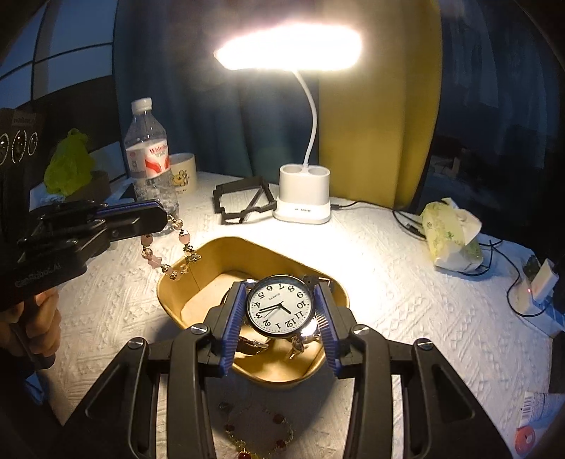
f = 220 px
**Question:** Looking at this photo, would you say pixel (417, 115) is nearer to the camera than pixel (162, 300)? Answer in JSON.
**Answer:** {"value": false}

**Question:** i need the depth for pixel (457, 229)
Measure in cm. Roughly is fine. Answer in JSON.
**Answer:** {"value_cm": 24}

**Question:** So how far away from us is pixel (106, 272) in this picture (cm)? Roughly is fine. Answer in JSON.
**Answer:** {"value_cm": 25}

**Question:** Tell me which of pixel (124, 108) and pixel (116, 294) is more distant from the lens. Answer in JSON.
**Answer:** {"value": "pixel (124, 108)"}

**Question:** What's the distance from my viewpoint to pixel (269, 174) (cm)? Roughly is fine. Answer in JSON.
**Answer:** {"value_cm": 49}

